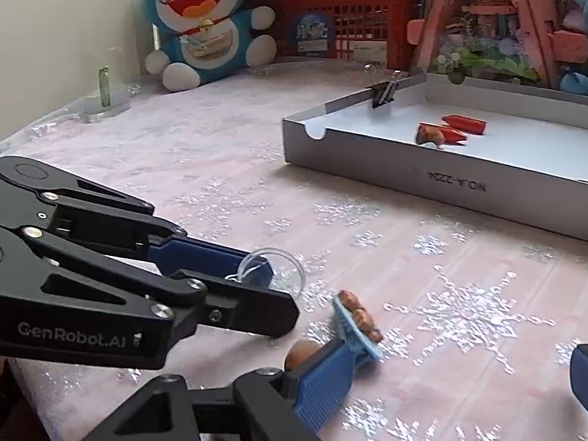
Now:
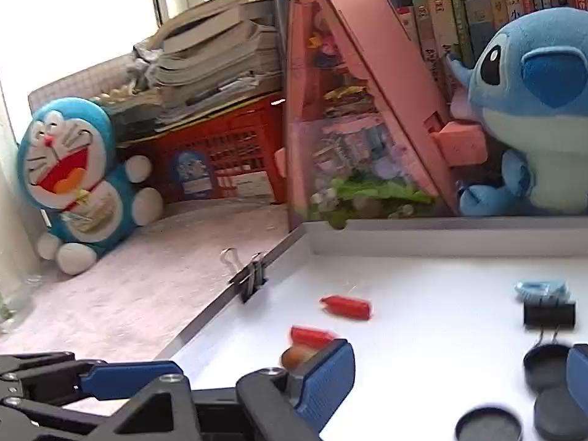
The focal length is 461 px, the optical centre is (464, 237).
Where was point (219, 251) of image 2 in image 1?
[335, 88]
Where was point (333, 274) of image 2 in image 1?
[447, 111]
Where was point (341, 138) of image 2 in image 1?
[474, 17]
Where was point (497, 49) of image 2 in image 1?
out of view
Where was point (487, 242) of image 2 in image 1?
[577, 114]
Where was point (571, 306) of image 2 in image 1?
out of view
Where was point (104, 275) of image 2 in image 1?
[211, 92]
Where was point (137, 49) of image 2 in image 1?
out of view
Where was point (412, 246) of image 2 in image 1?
[515, 106]
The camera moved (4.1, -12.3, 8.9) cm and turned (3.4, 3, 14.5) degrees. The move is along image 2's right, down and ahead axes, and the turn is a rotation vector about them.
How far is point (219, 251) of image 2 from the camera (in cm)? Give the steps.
Same point in image 1: (335, 88)
Lens distortion: too large to triangulate
Estimated depth ~ 45.9 cm
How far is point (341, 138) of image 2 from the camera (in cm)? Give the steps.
Same point in image 1: (474, 17)
Lens distortion: too large to triangulate
Estimated depth ~ 40.4 cm
